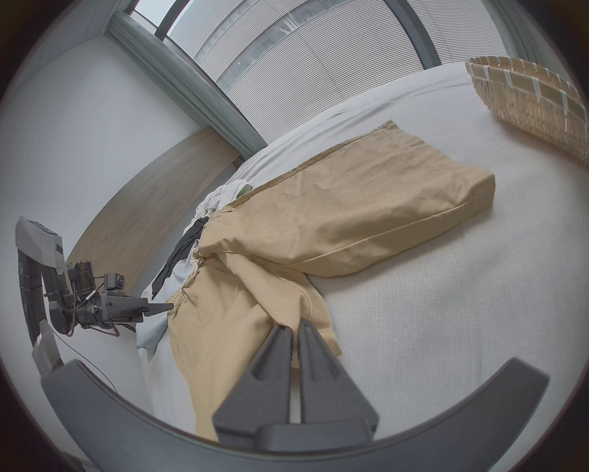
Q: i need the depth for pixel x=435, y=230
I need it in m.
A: 0.087 metres.
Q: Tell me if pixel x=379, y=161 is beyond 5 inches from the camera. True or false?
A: True.
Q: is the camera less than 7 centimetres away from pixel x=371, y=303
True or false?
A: False.
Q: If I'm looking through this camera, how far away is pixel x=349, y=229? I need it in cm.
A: 10.3 centimetres.
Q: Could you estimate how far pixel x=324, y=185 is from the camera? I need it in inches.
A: 8.5 inches.
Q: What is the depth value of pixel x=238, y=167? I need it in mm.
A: 1292 millimetres.
